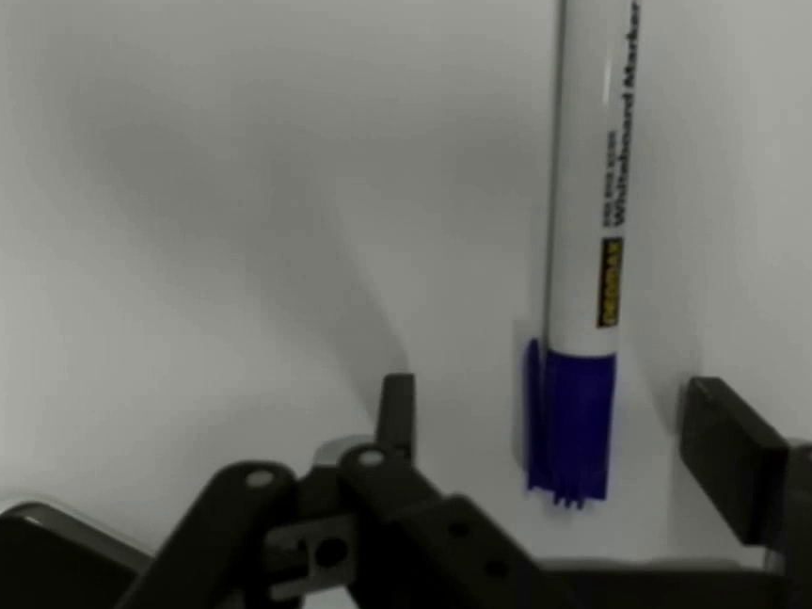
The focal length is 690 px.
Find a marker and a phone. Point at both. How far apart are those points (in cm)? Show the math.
Marker: pixel (570, 371), depth ≈ 15.5 cm
Phone: pixel (43, 575), depth ≈ 17.1 cm
Difference across the image ≈ 13.7 cm
Depth difference = 17.1 - 15.5 = 1.6 cm
Total distance = sqrt(difference across the image^2 + depth difference^2) = sqrt(13.7^2 + 1.6^2) = 13.8 cm
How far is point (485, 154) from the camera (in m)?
0.16
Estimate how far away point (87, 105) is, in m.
0.15
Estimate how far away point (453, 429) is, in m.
0.17
